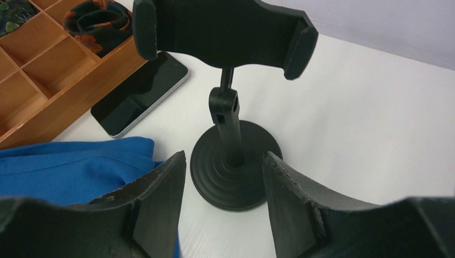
how far r the fingers from the phone stand at [236, 33]
Measure in metres. Roughly is fine.
0.08 m

The blue cloth at [64, 173], left of the hand or right of it?
left

